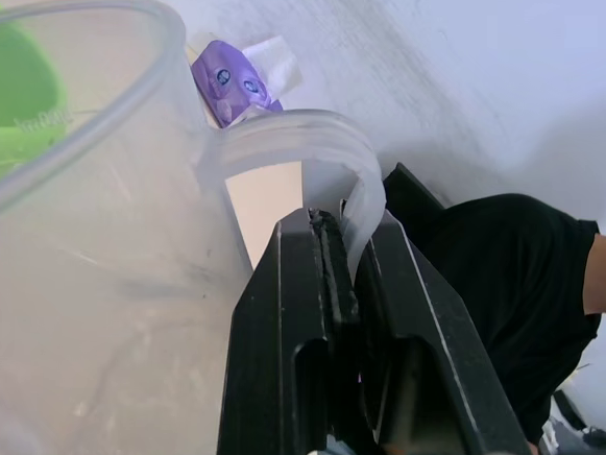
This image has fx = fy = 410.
Input: Of pixel (274, 37) and pixel (459, 121), which sits deeper in the scene?
Output: Pixel (459, 121) is the more distant one.
Input: How far are pixel (328, 89) and pixel (568, 280) from each other? Measure in cm.
Output: approx 58.6 cm
Input: i need the depth for pixel (346, 54)
Measure in cm.
Output: It's roughly 71.2 cm from the lens.
Input: what is distance of pixel (435, 93) to the camera
Measure in cm.
Output: The depth is 76.4 cm.
